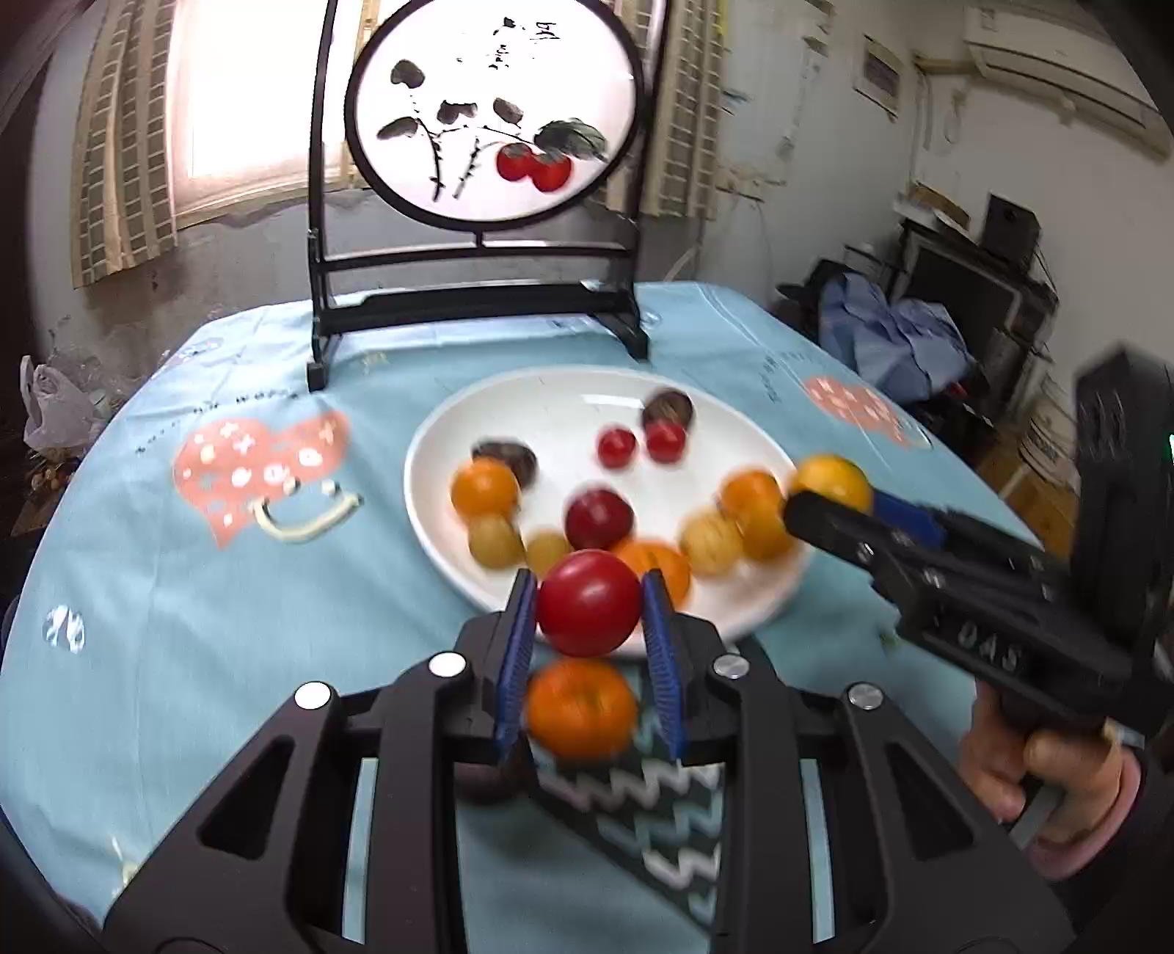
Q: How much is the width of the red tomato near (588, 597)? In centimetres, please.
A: 2.9
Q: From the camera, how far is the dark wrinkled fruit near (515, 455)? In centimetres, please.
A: 27.9
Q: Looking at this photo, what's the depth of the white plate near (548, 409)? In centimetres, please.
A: 35.4
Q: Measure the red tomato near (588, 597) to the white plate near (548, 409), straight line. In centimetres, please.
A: 25.8
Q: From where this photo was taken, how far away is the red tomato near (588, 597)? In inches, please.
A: 4.3
